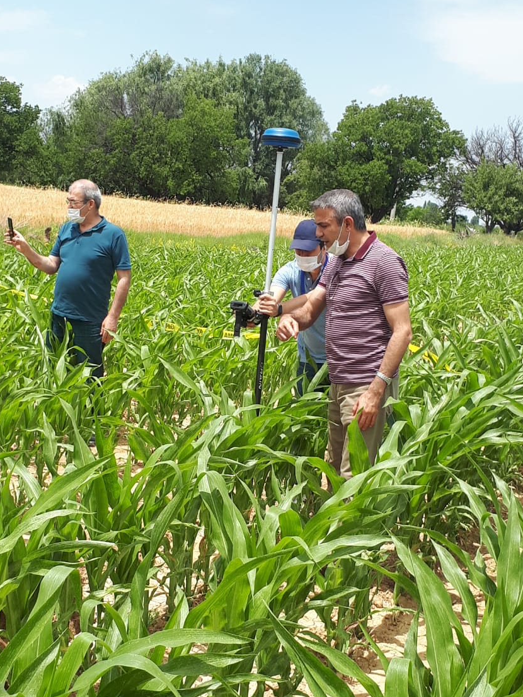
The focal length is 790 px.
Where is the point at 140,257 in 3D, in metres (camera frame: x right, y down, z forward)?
(-1.66, -1.24, 10.95)

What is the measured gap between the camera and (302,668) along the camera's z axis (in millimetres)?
1367

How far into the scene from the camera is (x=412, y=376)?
401 centimetres

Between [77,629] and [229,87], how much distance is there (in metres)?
62.4

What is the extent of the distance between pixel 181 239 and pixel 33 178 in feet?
133

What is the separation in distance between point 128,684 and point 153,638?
9 cm

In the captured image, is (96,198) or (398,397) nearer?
(398,397)

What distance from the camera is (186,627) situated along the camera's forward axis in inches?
58.6

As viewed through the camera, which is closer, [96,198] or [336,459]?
[336,459]

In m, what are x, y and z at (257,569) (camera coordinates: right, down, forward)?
(-0.01, 0.50, 1.76)

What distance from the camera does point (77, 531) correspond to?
201 cm

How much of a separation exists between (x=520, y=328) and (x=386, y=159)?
175 ft

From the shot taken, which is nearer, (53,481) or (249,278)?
(53,481)

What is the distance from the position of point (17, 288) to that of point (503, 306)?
568cm

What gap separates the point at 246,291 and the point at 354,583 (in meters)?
4.90

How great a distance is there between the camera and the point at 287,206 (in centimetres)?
5983

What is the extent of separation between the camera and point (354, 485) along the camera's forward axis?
84.0 inches

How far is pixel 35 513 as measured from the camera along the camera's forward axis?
1.84m

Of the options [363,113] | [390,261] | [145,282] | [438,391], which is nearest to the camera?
[390,261]

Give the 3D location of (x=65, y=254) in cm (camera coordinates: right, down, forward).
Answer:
(-109, -52, 442)

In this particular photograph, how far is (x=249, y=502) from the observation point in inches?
115

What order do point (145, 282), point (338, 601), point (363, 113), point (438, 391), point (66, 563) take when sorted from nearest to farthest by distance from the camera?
point (66, 563)
point (338, 601)
point (438, 391)
point (145, 282)
point (363, 113)

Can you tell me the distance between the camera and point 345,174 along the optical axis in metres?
55.8
